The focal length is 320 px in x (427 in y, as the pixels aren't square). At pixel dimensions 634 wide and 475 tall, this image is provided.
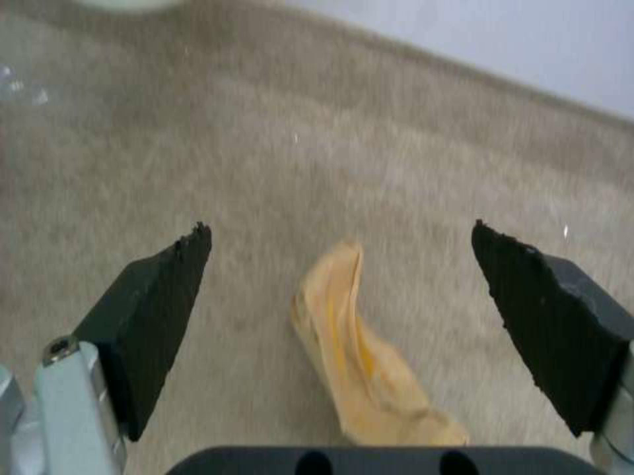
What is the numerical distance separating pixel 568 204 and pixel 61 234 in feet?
2.19

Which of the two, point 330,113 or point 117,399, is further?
point 330,113

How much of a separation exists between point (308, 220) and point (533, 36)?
454mm

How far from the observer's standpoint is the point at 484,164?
491 millimetres

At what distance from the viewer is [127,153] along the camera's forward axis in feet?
1.19

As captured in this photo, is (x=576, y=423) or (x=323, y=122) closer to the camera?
(x=576, y=423)

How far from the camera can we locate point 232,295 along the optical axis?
32.2 cm

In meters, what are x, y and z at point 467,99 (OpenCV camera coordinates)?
(0.256, -0.172, 0.547)

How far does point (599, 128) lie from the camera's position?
0.60 metres

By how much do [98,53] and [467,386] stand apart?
53.5 cm

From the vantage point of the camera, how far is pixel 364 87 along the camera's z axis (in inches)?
19.72

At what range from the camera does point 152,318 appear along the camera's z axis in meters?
0.09

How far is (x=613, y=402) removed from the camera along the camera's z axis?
0.07 m

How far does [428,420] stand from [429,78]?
433mm

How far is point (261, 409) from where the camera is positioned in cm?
28.4

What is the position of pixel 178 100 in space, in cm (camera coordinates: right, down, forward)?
(-17.7, -12.8, 41.0)

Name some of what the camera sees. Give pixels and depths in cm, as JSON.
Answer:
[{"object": "scrap", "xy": [364, 357], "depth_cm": 29.5}]
